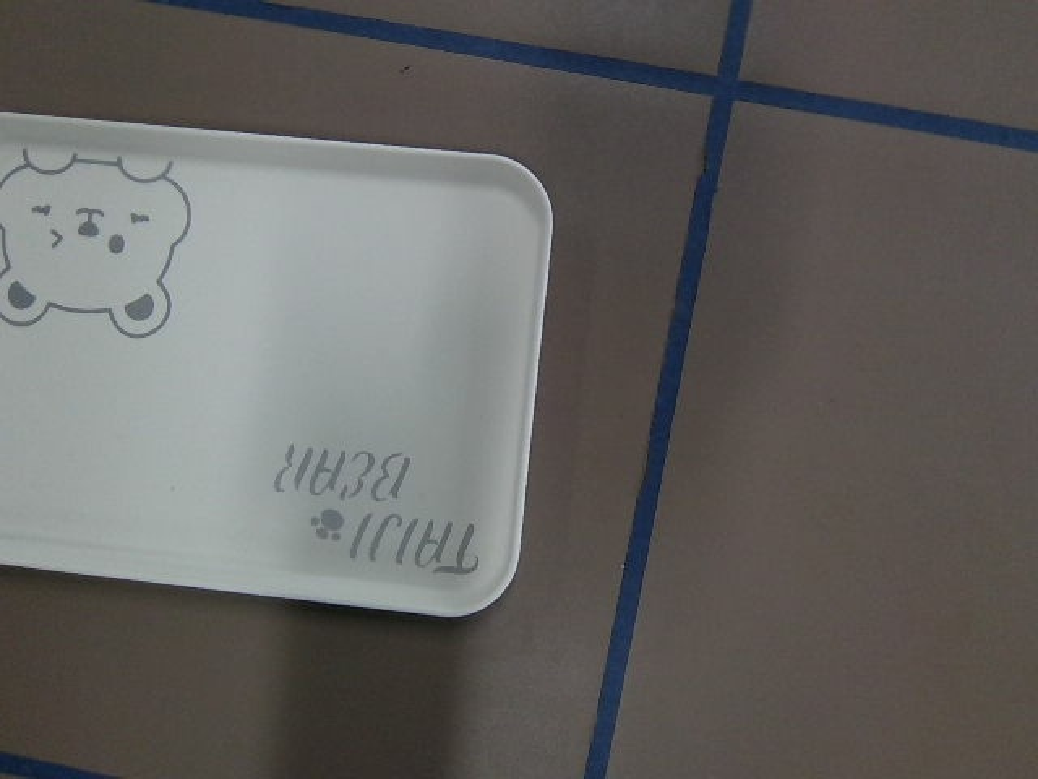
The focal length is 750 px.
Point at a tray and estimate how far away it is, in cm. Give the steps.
Position in the image: (271, 340)
Opposite edges: (239, 591), (279, 136)
Size in the image = √((279 − 239)² + (591 − 136)²) = 457 px
Physical size ≈ 22.5 cm
Depth = focal length × physical size / size in the image = 750 × 22.5 / 457 = 36.9 cm
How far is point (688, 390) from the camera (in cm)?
36.7
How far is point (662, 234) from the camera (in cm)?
37.0
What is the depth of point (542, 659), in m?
0.364
